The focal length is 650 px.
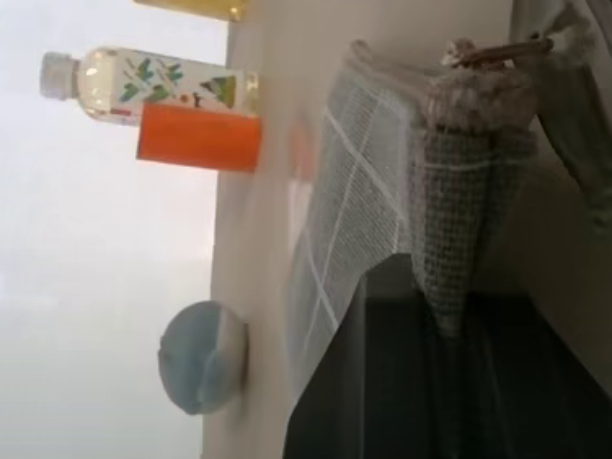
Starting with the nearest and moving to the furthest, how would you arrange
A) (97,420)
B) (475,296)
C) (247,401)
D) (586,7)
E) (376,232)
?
1. (475,296)
2. (586,7)
3. (376,232)
4. (247,401)
5. (97,420)

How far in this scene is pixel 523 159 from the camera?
0.218 ft

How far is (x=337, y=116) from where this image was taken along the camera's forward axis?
20.2 centimetres

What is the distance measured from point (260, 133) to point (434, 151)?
0.482 meters

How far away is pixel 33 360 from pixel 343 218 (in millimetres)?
808

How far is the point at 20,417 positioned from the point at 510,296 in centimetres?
91.8

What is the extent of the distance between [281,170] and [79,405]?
59.0cm

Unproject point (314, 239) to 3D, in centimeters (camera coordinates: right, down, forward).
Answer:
(0.3, 0.3, 21.2)

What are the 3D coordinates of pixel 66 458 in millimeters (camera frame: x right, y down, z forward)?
(-307, 295, 863)

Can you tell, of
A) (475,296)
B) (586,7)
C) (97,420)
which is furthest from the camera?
(97,420)

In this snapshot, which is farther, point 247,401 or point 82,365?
point 82,365

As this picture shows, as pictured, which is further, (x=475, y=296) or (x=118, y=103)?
(x=118, y=103)

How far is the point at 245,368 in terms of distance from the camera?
483 millimetres

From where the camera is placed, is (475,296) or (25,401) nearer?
(475,296)

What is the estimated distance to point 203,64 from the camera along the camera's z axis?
0.576 m

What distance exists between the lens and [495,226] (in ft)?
0.230

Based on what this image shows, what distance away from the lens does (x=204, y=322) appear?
49.1cm

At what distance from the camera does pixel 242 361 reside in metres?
0.483

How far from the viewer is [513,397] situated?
63mm

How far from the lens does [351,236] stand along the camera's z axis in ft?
0.586

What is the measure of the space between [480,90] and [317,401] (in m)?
0.036

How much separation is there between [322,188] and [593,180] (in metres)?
0.118

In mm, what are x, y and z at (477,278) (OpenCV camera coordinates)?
(20, 6, 74)
